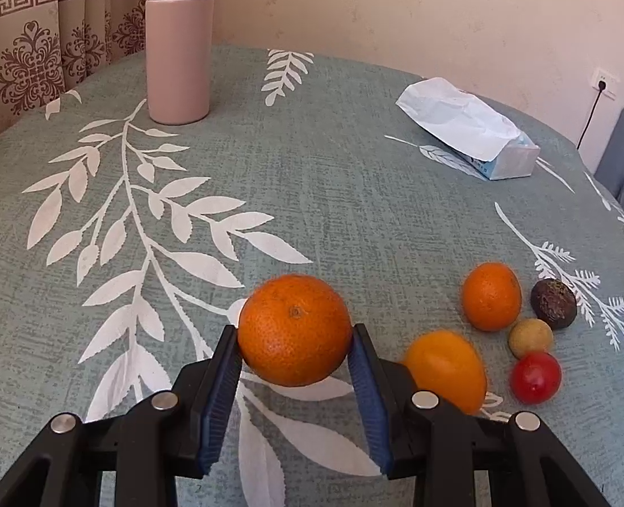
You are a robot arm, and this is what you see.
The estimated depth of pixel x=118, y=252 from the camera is eighteen centimetres.
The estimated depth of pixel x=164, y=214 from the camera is twenty-one centimetres.
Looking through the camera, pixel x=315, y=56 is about forty-four centimetres away.
